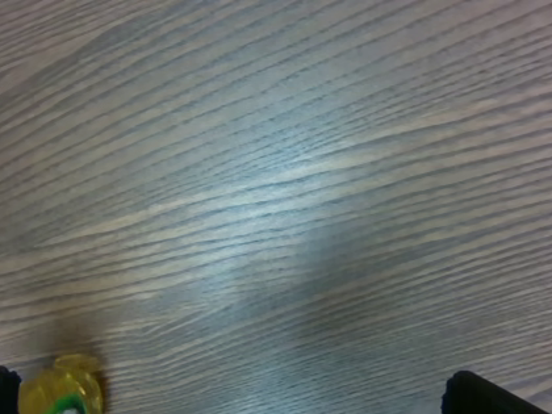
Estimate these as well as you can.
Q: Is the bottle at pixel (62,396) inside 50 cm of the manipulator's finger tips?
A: yep
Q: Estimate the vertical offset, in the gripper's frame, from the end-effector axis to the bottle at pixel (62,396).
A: down: 11.5 cm
